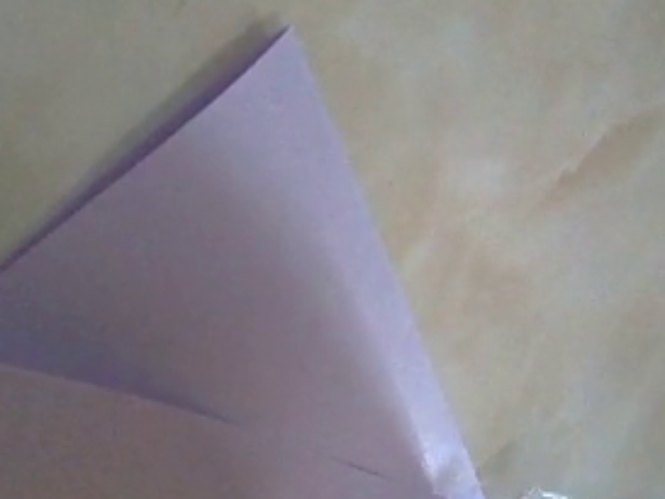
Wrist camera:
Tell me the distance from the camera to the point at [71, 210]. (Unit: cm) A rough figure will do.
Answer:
Looks like 7 cm.
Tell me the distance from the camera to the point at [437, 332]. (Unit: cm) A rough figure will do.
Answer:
Looks like 10 cm.
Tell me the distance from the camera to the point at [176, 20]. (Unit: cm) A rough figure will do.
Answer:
Looks like 7 cm.
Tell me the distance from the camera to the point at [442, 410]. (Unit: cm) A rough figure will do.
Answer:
Looks like 11 cm.
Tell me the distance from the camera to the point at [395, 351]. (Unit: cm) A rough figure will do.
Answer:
Looks like 10 cm.
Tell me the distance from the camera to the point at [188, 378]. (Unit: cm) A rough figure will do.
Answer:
Looks like 8 cm.
